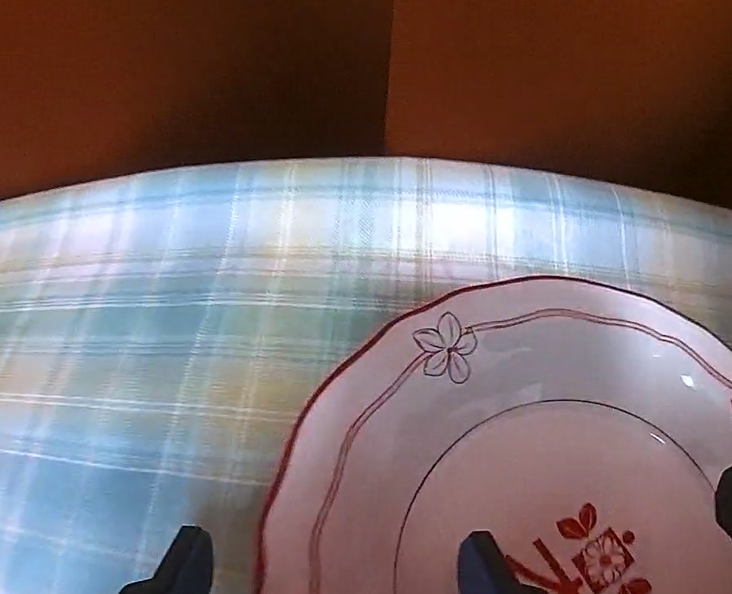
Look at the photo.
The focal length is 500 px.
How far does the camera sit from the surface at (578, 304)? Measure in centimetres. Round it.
approximately 15 centimetres
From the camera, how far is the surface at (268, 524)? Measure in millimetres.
approximately 105 millimetres
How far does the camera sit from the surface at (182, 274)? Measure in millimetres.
approximately 207 millimetres
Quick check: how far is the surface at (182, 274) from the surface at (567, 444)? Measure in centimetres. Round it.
approximately 17 centimetres
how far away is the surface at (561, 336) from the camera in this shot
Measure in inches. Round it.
approximately 6 inches
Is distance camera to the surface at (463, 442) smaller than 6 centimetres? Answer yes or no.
no
